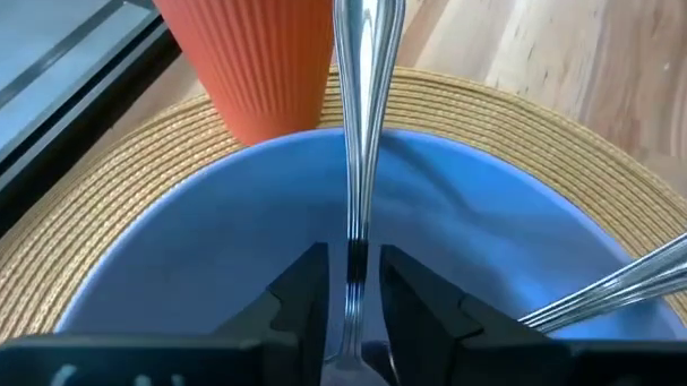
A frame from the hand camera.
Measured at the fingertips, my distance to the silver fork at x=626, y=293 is 7 cm.
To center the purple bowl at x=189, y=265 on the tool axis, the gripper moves 5 cm left and 0 cm down.
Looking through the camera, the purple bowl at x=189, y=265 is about 12 cm away.
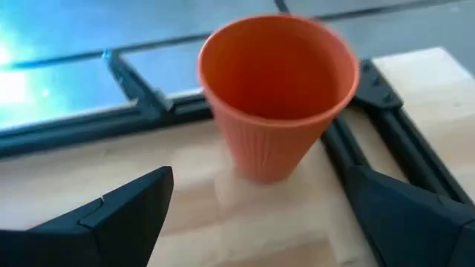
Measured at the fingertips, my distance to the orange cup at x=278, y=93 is 9 cm.
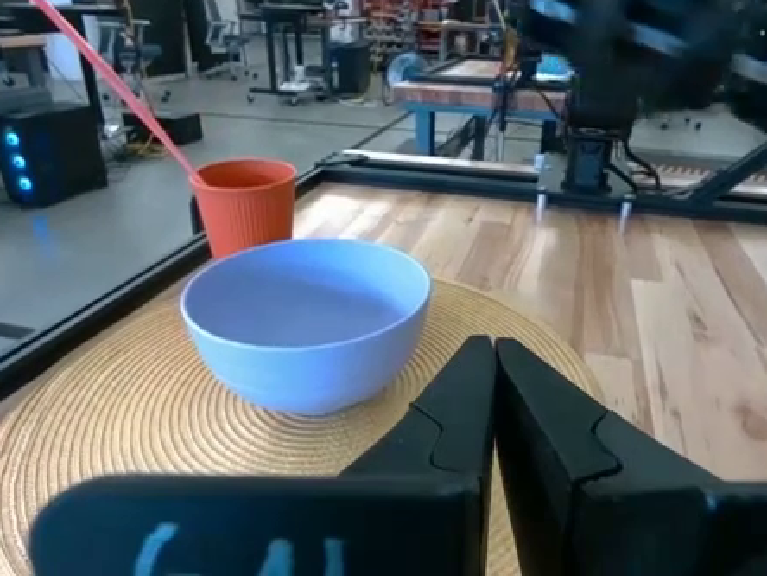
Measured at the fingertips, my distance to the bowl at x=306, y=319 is 31 cm.
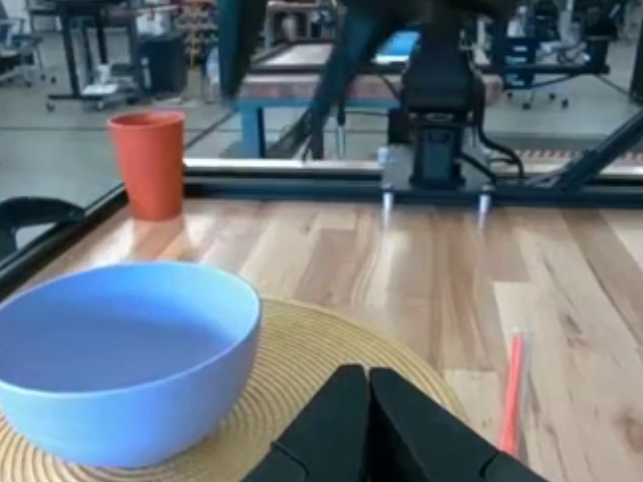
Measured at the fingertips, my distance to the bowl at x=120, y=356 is 32 cm.
